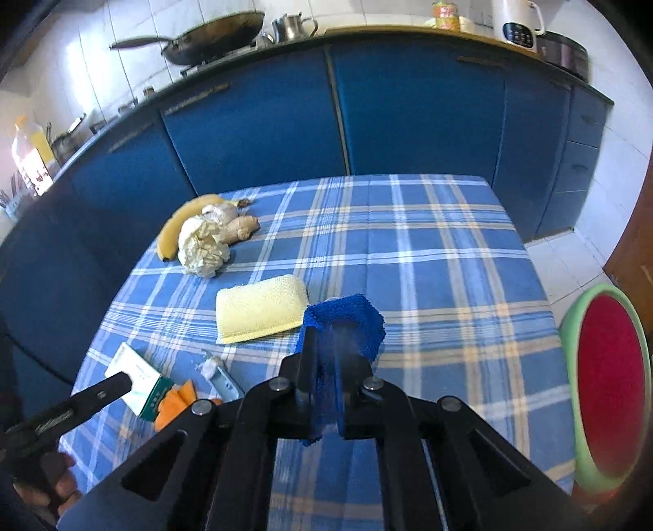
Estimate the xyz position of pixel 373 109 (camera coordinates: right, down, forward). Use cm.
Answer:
(10.5, -35.1, 45.8)

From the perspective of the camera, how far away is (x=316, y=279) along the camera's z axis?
0.24 m

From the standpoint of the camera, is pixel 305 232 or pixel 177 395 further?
pixel 305 232

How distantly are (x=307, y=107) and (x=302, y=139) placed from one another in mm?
77

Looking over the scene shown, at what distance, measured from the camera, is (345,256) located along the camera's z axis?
254 millimetres

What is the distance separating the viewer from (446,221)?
0.26 meters

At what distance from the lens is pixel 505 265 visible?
205 mm

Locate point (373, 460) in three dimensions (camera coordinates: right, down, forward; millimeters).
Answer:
(32, 124, 127)

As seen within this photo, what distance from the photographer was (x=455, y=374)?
0.15m

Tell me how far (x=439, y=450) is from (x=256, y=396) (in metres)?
0.06

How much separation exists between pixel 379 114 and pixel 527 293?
47.1cm

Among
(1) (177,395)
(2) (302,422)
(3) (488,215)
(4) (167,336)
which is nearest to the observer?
(2) (302,422)

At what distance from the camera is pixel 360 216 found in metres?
0.29

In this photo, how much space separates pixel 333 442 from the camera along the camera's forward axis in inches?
5.53

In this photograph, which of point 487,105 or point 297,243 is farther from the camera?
point 487,105

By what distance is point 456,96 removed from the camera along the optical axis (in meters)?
0.43

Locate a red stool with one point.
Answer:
[608, 392]

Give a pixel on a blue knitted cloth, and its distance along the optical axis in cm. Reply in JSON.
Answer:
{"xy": [347, 323], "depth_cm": 12.9}

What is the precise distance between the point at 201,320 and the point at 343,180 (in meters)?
0.28
